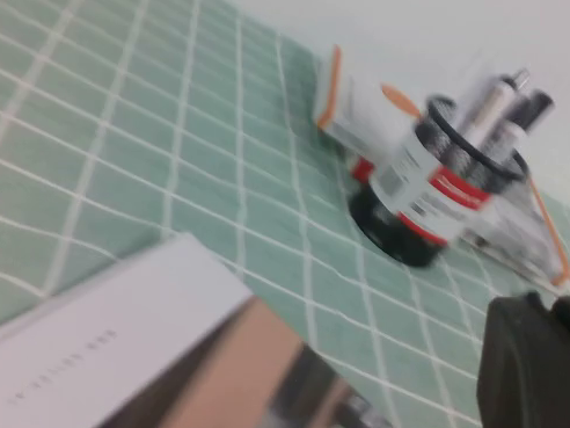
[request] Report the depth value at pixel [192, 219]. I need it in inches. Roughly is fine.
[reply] Pixel [192, 219] sits about 16 inches away.
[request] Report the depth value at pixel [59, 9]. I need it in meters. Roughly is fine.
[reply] 0.53 meters or so.
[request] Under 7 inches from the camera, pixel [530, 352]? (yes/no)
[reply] Yes.
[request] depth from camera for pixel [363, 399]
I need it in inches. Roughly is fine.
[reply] Roughly 14 inches from the viewpoint.
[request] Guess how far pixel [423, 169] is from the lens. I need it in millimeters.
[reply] It's roughly 515 millimeters from the lens.
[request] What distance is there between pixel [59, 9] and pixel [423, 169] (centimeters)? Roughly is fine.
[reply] 30 centimeters or so.
